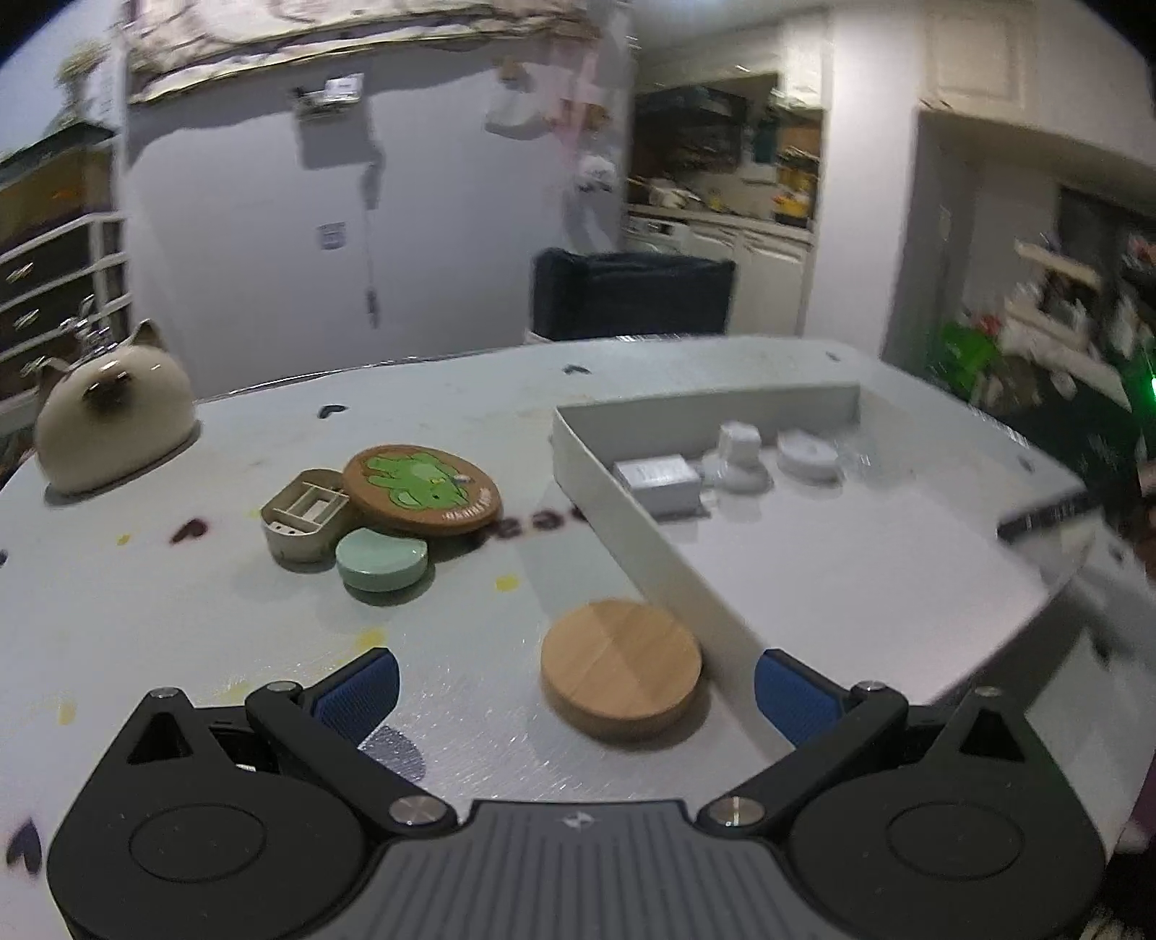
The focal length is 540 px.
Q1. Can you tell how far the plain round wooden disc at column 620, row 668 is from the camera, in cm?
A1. About 21.2cm.

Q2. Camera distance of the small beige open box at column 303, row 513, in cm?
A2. Depth: 29.6cm.

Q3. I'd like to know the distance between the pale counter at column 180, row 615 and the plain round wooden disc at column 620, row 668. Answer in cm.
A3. Somewhere around 23.3cm.

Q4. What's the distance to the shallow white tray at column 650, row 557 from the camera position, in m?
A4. Somewhere near 0.252m.

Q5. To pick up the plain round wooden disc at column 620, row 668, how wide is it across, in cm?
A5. About 6.6cm across.

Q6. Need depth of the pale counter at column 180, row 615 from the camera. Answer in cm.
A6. I'd estimate 23.3cm.

